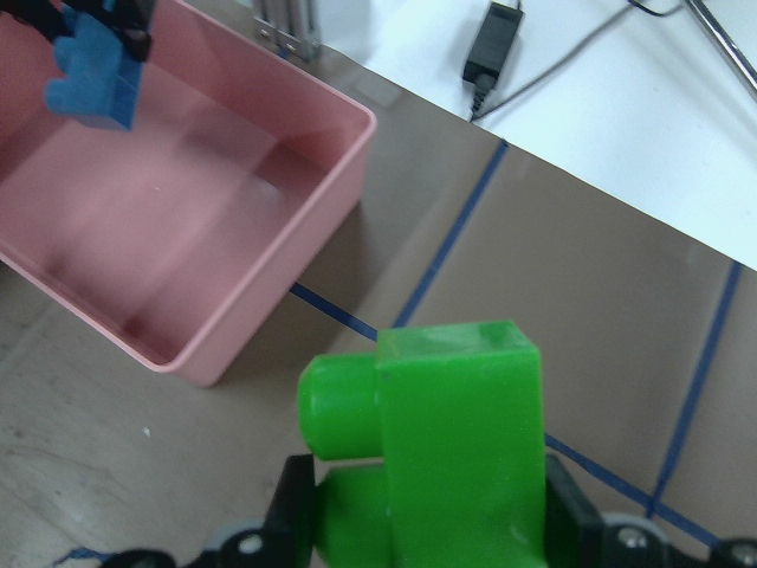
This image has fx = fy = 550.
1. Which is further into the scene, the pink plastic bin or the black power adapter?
the black power adapter
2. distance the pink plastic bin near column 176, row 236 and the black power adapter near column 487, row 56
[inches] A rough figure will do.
16 in
